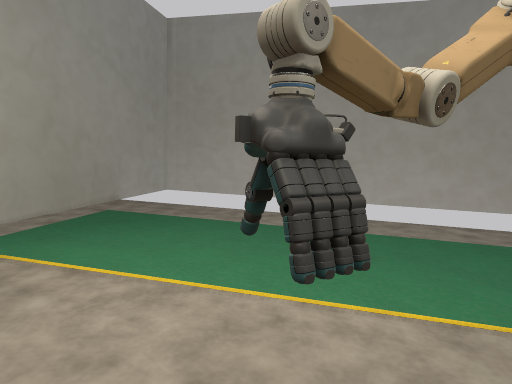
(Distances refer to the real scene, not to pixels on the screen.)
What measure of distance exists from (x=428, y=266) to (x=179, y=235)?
2784 millimetres

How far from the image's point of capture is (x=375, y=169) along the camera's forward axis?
7037mm

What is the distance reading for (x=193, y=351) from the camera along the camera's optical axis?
67.89 inches

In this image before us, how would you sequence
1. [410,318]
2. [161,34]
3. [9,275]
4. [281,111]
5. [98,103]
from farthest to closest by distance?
[161,34], [98,103], [9,275], [410,318], [281,111]

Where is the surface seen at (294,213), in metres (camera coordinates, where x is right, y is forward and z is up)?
(0.040, 0.331, -0.022)

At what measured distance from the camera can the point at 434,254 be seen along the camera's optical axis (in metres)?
3.59

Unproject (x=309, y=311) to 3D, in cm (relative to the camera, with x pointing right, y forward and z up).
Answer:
(36.8, 220.7, -82.1)

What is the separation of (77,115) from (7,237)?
8.119 feet

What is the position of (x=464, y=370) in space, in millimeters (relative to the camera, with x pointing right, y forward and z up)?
(1072, 1652, -918)

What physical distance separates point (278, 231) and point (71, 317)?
2.78 m

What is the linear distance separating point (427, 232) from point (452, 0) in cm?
487.4

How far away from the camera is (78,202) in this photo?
5.48 m

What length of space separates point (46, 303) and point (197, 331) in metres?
1.11

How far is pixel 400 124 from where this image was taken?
6.81 m

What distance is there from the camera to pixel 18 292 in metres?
2.33

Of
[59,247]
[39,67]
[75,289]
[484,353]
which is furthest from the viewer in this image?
[39,67]

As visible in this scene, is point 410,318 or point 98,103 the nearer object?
point 410,318

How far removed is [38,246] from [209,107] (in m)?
5.28

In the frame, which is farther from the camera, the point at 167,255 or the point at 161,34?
the point at 161,34

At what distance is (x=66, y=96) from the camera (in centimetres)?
510.0

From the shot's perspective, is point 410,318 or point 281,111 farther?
point 410,318

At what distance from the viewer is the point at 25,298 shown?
7.352 ft

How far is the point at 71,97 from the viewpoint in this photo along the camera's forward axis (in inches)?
204.55
